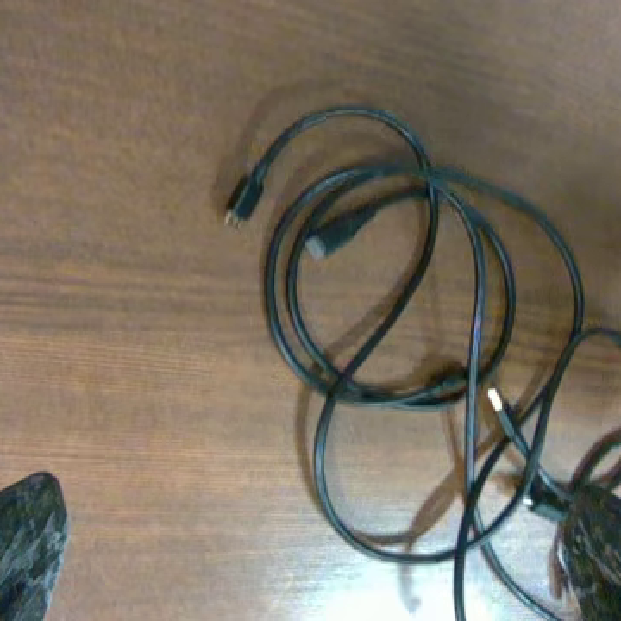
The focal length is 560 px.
In this photo, is the gripper on the left or the right side of the small plug @ <237, 211>?
right

does the thicker plug @ <318, 245> sit more than 2 cm away from the gripper's straight-ahead line?
Yes

Would the fingertips overshoot the thicker plug @ <318, 245> if the gripper advanced 33 cm?
Yes

